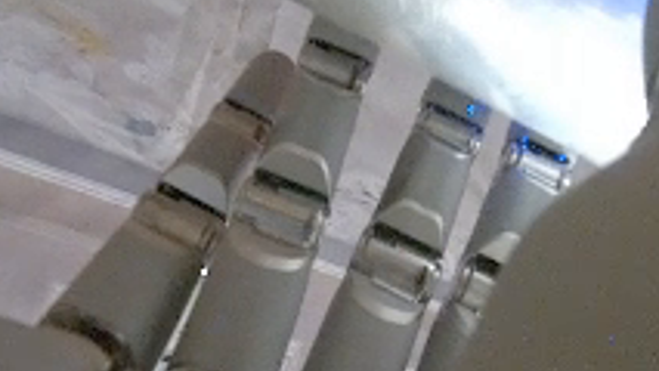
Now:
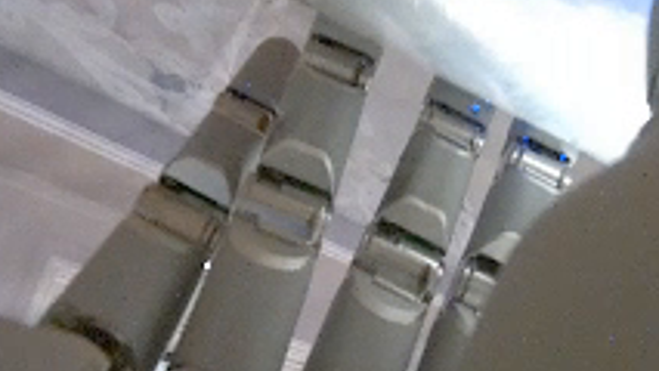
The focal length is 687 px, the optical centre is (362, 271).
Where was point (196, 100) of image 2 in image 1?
[166, 140]
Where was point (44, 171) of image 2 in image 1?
[43, 213]
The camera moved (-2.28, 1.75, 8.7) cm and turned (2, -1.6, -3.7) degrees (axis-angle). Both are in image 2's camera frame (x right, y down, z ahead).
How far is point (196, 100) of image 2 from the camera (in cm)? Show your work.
Same point in image 1: (166, 140)
Lens distortion: small, but non-square pixels can throw off triangulation
Depth by eye ≈ 41.2 cm
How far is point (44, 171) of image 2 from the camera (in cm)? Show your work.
Same point in image 1: (43, 213)
Lens distortion: small, but non-square pixels can throw off triangulation
Depth by eye ≈ 37.0 cm
